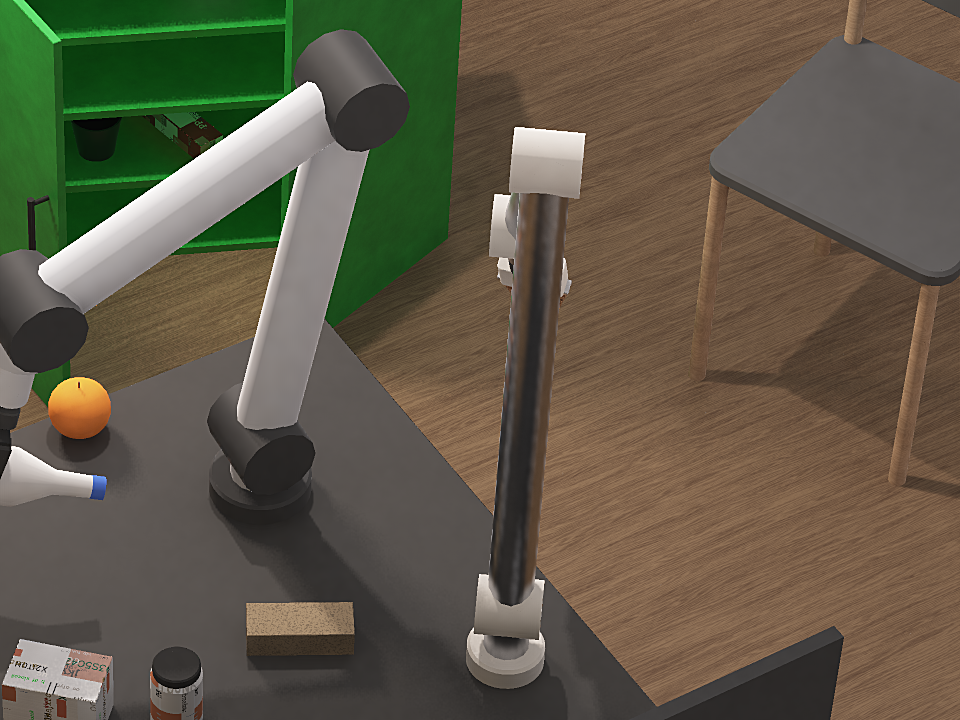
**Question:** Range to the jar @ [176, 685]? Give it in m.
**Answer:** About 5.07 m.

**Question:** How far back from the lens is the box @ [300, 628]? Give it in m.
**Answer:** 5.23 m.

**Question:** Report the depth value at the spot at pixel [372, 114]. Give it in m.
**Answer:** About 5.01 m.

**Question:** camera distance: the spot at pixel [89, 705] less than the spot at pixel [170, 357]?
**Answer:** yes

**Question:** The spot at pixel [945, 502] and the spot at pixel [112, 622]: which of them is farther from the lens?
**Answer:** That's the spot at pixel [945, 502].

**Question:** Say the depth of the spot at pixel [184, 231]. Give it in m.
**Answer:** Roughly 5.00 m.

